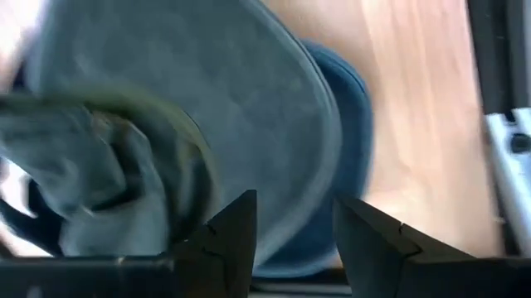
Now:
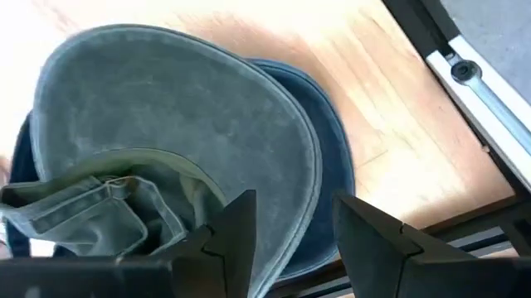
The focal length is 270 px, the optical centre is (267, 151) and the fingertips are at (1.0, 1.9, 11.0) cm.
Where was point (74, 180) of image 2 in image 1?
[64, 102]
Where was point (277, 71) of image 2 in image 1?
[328, 63]
